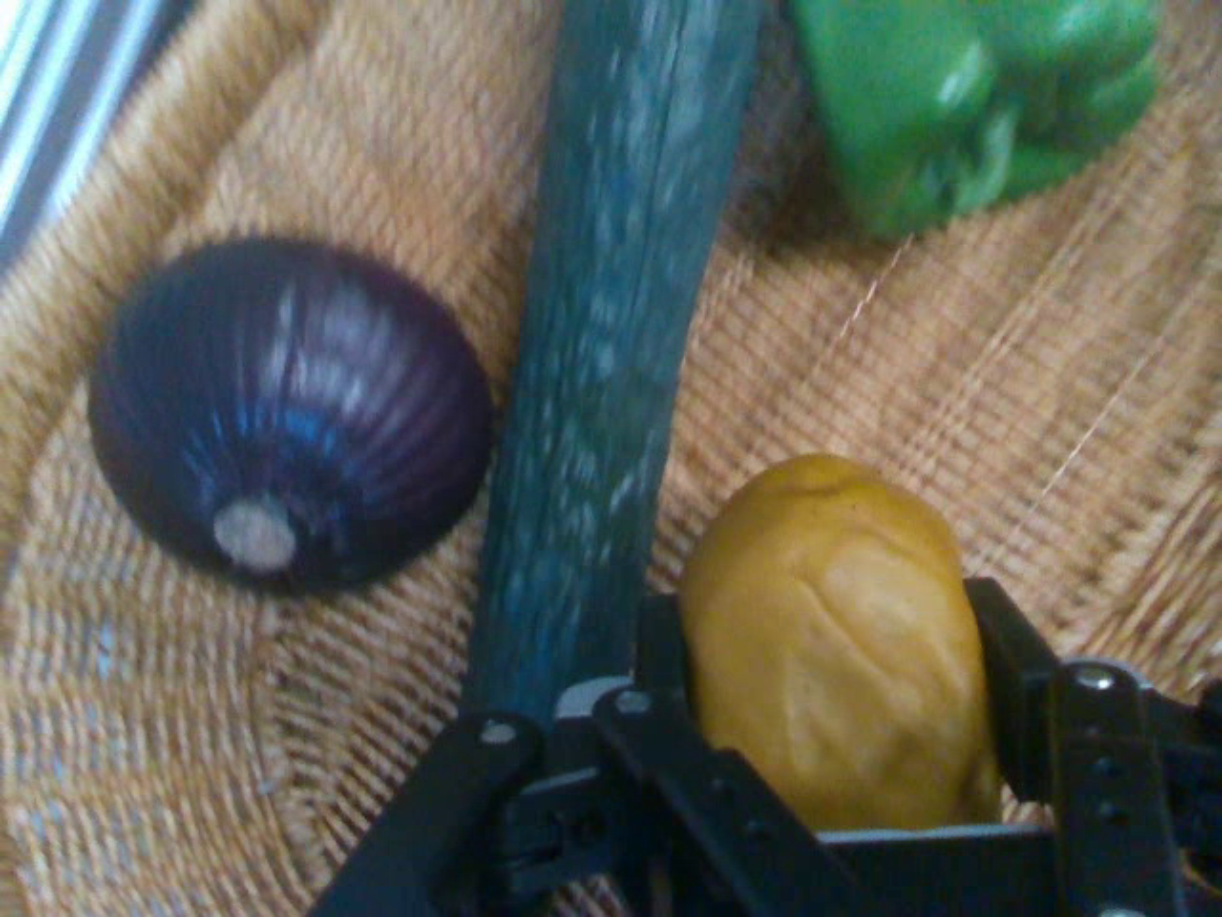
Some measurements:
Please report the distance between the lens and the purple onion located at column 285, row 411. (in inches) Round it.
8 inches
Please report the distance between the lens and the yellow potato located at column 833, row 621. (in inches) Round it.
6 inches
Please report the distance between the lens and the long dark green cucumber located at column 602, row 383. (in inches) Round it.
9 inches
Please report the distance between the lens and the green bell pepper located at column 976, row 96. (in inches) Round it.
8 inches
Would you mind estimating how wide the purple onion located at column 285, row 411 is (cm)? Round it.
8 centimetres
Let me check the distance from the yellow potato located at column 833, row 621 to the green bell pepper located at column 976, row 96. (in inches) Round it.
4 inches
